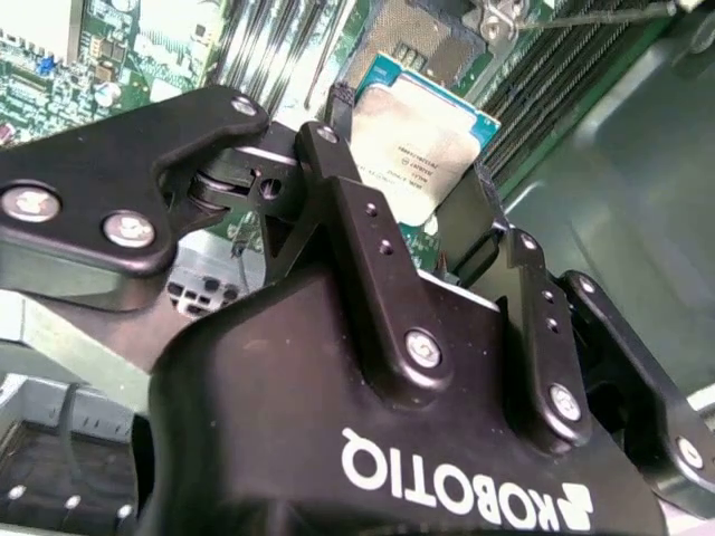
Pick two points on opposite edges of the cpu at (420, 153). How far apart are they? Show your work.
Actual span ≈ 3.8 cm
Edges: (354, 111), (458, 178)
Span in pixels = √((458 - 354)² + (178 - 111)²) = 124 px
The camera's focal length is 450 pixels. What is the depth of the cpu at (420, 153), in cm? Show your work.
Distance = focal length × actual span / span in pixels = 450 × 3.8 / 124 = 13.8 cm
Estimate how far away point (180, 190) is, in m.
0.09
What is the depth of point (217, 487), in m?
0.04
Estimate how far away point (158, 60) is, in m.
0.20
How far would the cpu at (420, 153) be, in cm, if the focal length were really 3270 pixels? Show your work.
Distance = focal length × actual span / span in pixels = 3270 × 3.8 / 124 = 100.2 cm
